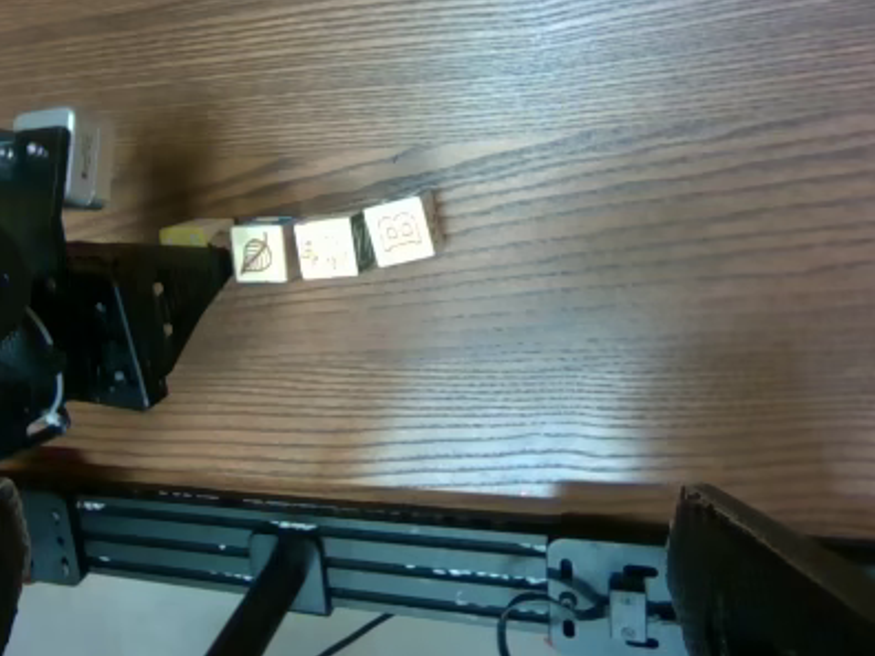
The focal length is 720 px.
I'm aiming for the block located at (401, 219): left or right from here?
right
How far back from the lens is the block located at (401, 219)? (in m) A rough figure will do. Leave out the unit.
0.35
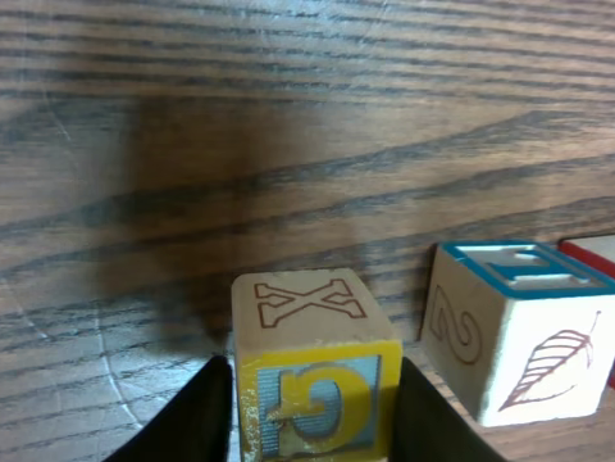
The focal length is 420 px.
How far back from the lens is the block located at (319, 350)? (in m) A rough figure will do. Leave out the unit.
0.07
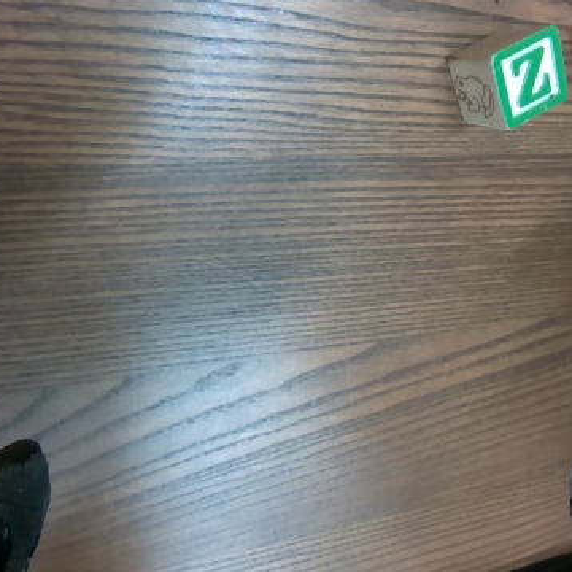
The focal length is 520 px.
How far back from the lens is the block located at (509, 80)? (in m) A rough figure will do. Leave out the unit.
0.19
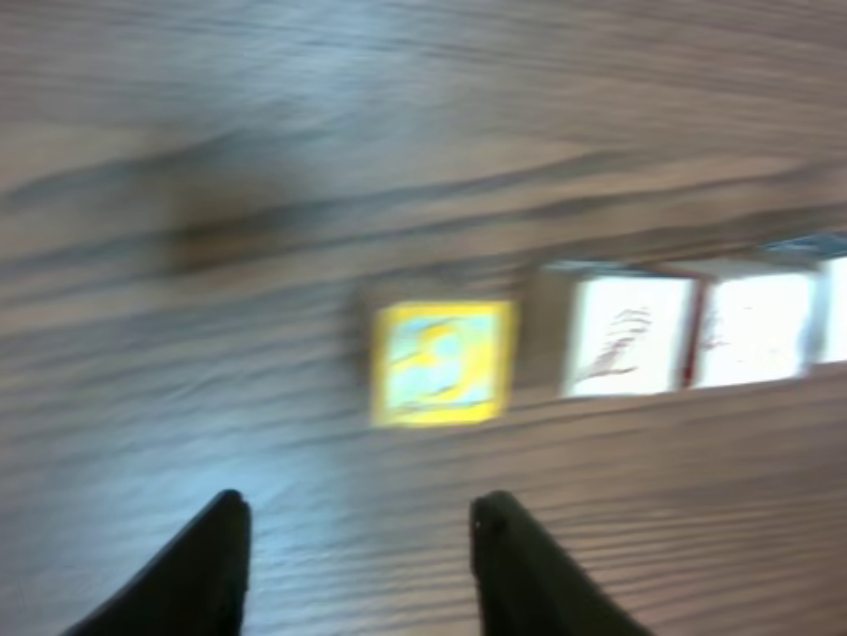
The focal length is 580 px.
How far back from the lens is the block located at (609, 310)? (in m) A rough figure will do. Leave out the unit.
0.14
